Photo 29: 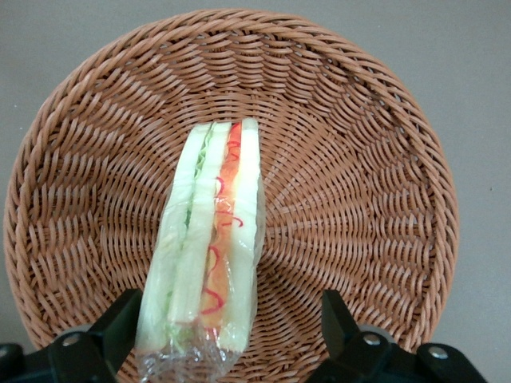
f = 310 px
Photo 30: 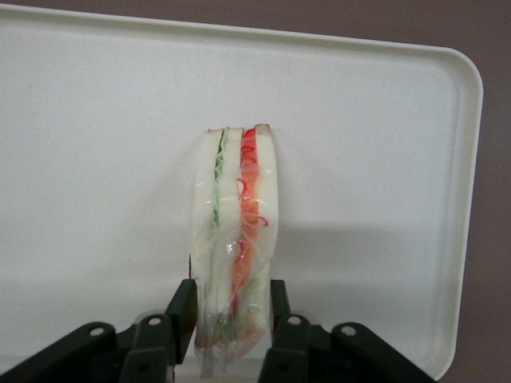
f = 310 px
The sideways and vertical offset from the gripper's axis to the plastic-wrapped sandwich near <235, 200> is 0.1 cm right and 5.0 cm up.
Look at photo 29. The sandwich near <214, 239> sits 3.6 cm from the gripper's fingertips.
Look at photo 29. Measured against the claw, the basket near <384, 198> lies right.
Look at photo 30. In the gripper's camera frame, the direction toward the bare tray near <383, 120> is up.
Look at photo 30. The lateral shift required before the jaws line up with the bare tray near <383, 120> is 10.9 cm right.
